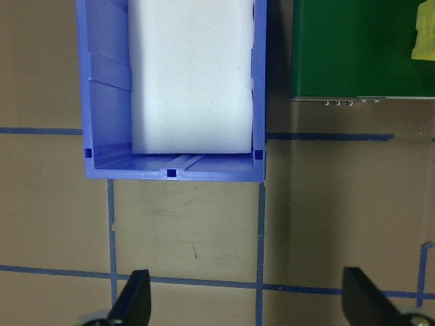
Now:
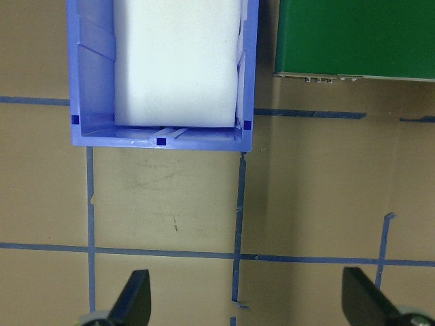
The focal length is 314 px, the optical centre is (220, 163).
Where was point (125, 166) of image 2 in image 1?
[144, 193]
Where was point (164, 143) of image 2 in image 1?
[174, 175]
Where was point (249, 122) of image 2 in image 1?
[261, 151]
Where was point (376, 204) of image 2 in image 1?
[411, 232]
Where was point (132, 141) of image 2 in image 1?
[143, 173]
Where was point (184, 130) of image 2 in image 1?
[199, 158]
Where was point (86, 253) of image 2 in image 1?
[109, 280]
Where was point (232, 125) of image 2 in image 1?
[249, 151]
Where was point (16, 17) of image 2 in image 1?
[42, 54]
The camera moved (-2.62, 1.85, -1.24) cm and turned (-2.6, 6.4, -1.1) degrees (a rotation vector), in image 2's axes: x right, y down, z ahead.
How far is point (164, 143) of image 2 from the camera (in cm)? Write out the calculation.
In image 1: (174, 175)
Lens distortion: small
With the camera's turn undone = (174, 175) rotated by (2.6, -6.4, 1.1) degrees = (137, 160)
Shift in x = 137 - 164 = -27 px
Pixels from centre = 137 - 220 = -83 px
Depth = (focal length · move right - pixels from centre · move ahead) / shift = (314 · (-2.62) - (-83) · (-1.24)) / (-27) = (-822.68 - 102.92) / (-27) = -925.6 / (-27) = 34.3 cm
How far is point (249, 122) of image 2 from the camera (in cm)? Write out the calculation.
In image 1: (261, 151)
Lens distortion: small
With the camera's turn undone = (261, 151) rotated by (2.6, -6.4, 1.1) degrees = (226, 137)
Shift in x = 226 - 249 = -23 px
Pixels from centre = 226 - 220 = 6 px
Depth = (focal length · move right - pixels from centre · move ahead) / shift = (314 · (-2.62) - 6 · (-1.24)) / (-23) = (-822.68 - (-7.44)) / (-23) = -815.24 / (-23) = 35.4 cm
